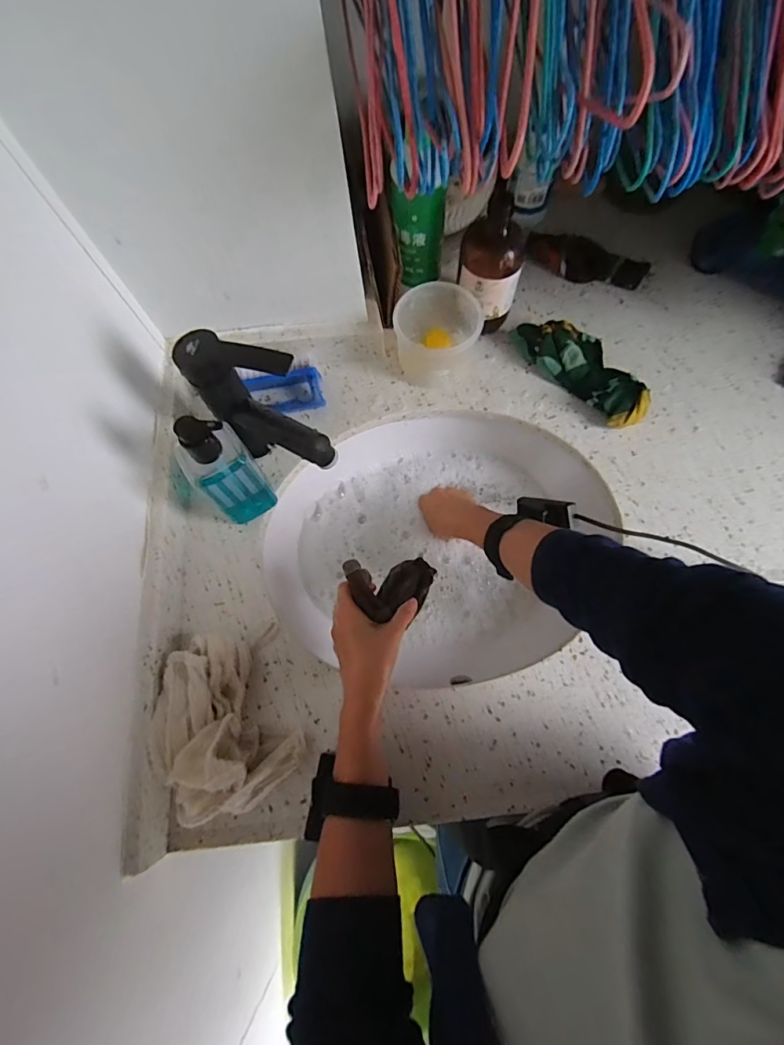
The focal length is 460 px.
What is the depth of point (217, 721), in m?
0.40
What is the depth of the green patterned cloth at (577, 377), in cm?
54.8
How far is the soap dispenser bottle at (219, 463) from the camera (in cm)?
46.4
